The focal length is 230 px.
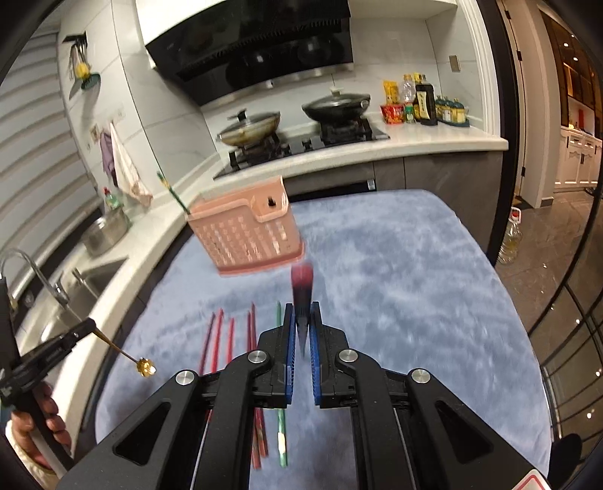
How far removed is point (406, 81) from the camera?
0.920 m

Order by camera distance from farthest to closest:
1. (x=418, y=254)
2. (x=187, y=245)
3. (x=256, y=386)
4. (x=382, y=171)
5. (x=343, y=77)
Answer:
(x=343, y=77) → (x=382, y=171) → (x=187, y=245) → (x=418, y=254) → (x=256, y=386)

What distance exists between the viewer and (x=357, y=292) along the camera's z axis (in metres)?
0.329

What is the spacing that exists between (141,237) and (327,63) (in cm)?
116.7

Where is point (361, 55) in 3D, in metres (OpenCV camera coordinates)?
(0.321, -1.085, 0.911)

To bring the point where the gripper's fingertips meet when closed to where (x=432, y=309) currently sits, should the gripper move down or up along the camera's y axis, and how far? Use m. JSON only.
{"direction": "down", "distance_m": 0.037}

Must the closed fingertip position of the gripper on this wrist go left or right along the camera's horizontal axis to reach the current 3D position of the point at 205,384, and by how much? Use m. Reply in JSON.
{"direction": "left", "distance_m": 0.033}

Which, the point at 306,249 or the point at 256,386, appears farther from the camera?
the point at 306,249

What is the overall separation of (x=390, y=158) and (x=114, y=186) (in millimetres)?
1221

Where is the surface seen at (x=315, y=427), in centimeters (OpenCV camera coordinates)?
(1.3, 18.8, 20.1)

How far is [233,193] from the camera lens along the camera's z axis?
0.418 metres

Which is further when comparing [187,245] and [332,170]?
[332,170]

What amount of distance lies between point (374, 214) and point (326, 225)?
10.6 cm

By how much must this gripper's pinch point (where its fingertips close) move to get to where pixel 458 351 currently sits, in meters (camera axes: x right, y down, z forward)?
(0.180, 0.078, 0.082)

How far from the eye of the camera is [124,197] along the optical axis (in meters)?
0.864

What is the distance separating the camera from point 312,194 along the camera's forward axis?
0.870m

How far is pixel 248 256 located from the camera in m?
0.426

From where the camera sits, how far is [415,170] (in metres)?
0.772

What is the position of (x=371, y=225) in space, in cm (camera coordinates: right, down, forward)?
(13.5, -5.4, 44.5)

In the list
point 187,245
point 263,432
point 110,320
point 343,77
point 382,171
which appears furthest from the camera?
point 343,77

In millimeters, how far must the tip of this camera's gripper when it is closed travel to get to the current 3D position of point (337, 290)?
221

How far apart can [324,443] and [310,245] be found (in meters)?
0.346

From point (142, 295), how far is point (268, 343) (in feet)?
1.978

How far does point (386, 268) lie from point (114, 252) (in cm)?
91.2

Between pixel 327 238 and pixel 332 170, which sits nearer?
pixel 327 238

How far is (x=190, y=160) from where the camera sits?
1.027 meters

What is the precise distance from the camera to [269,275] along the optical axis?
1.387 ft
